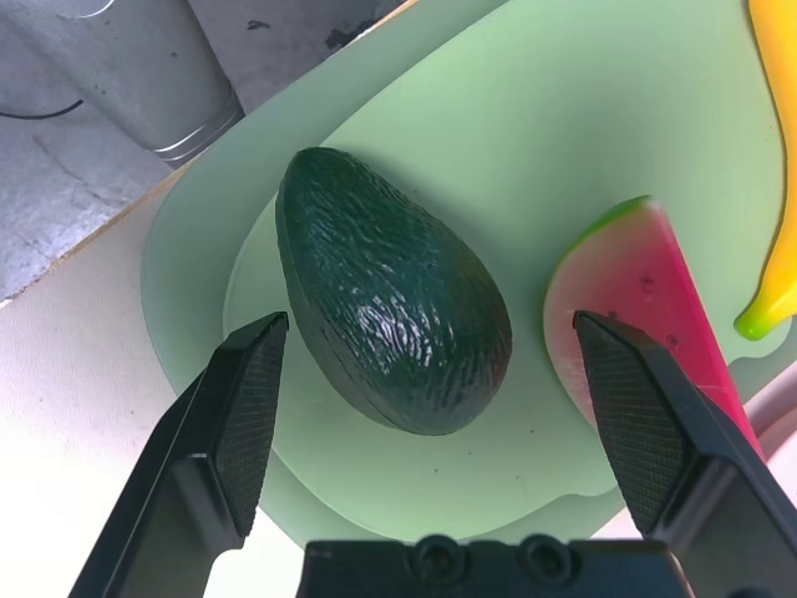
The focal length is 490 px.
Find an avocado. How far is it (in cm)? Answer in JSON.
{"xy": [387, 323], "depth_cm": 13.1}
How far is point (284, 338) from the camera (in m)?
0.130
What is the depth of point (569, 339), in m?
0.163
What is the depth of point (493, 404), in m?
0.194
